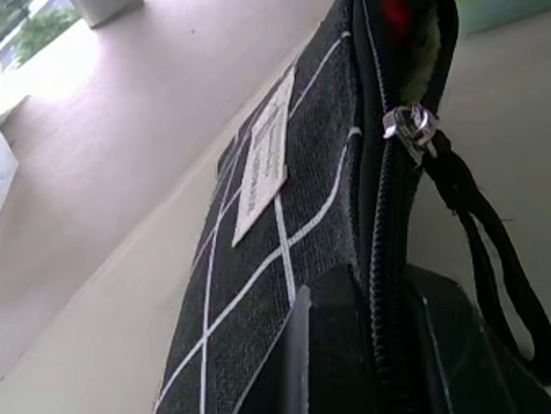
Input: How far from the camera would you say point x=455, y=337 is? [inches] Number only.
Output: 2.8
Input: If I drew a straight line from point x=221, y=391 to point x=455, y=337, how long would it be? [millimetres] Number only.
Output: 71
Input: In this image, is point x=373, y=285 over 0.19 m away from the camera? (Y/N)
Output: N.
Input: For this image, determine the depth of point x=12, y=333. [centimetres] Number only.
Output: 27.2
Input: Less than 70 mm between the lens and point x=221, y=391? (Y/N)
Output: N.
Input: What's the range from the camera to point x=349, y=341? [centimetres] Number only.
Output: 7.1
